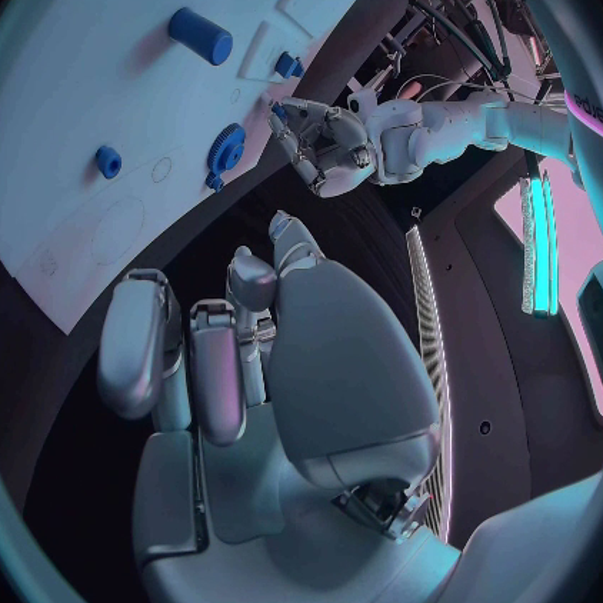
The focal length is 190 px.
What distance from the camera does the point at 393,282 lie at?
200.6 centimetres

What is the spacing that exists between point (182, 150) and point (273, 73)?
0.133 meters

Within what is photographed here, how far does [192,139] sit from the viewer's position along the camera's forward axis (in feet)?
0.474

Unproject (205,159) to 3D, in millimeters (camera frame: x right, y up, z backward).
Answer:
(-116, 136, -189)

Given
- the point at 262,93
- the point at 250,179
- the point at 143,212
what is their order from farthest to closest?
the point at 250,179 → the point at 262,93 → the point at 143,212

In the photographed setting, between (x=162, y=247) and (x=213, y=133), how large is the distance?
0.492ft

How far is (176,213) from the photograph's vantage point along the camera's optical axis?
208 mm

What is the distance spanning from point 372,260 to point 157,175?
6.020 ft

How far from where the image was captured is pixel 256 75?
0.474ft

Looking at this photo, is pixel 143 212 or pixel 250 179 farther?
pixel 250 179

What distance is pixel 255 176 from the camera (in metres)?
0.415

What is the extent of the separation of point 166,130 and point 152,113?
0.99 inches

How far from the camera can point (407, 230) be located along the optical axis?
308.2 cm

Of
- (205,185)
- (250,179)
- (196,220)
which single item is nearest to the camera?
(205,185)

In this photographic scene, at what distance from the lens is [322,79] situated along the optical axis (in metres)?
0.303

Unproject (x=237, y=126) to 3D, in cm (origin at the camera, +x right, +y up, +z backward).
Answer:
(-7.9, 17.4, -19.1)

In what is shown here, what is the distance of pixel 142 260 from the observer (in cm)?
19.4

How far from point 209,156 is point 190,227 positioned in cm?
12.5

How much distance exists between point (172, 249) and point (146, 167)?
0.170 m

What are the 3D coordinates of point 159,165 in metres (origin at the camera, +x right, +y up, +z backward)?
(-0.129, 0.097, -0.127)

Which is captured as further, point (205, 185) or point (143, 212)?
point (205, 185)

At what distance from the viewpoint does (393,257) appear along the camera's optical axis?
7.336ft
